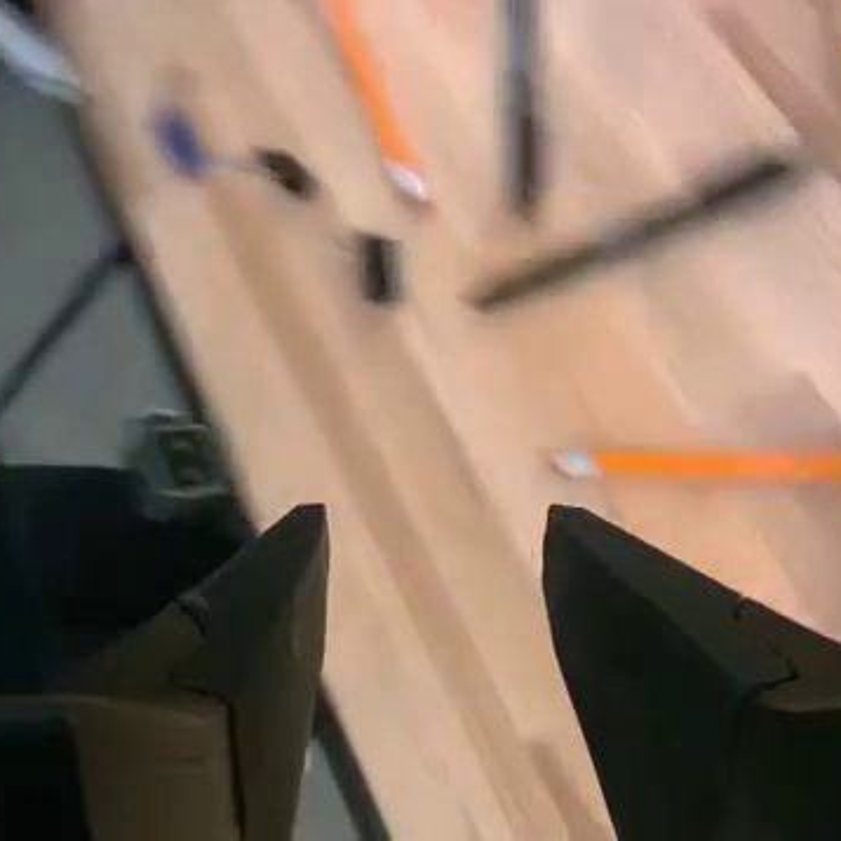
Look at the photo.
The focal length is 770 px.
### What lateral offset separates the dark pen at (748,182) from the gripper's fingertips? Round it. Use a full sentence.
Measured left/right from the fingertips, the dark pen at (748,182) sits 13 cm to the right.

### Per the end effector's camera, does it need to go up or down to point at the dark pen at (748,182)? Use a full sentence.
To point straight at the dark pen at (748,182), the robot's hand shifts in its camera picture up.

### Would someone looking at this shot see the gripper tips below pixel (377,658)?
No.

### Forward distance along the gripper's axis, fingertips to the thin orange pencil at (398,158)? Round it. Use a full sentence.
In the pointing direction, the distance still to close between the jaws and the thin orange pencil at (398,158) is 30 cm.

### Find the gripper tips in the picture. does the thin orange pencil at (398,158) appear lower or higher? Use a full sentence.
In the picture, the thin orange pencil at (398,158) appears higher than the gripper tips.

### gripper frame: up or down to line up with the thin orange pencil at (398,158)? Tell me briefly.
Go up.

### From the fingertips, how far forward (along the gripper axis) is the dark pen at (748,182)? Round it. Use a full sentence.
Along the tool axis, the dark pen at (748,182) sits beyond the tool tip by 20 cm.

